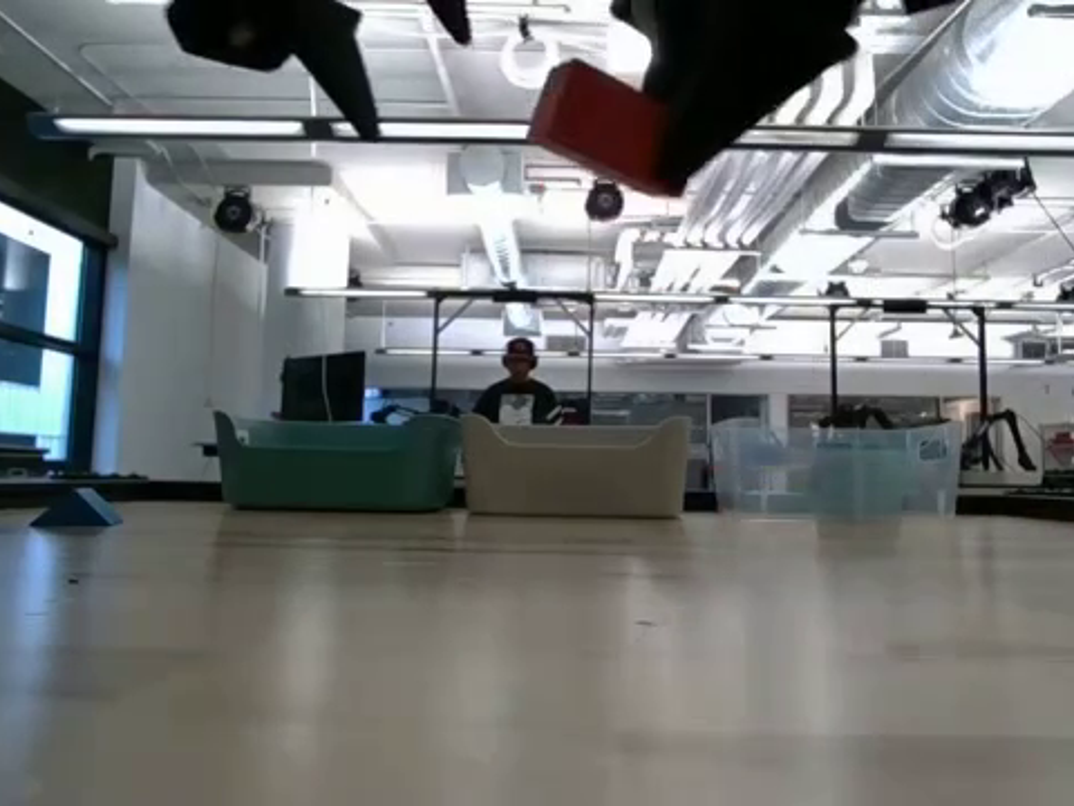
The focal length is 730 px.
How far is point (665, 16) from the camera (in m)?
0.30
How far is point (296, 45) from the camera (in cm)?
37.7
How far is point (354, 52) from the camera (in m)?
0.33
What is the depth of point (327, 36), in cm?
31.8
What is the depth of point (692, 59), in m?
0.31
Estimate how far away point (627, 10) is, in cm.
36.0
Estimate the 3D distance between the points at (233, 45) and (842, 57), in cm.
28.6
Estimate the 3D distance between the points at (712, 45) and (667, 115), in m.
0.04
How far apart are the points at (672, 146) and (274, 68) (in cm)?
23.5
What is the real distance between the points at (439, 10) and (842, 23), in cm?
15.9
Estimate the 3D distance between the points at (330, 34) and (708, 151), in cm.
17.4
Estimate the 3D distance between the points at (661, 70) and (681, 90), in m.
0.01
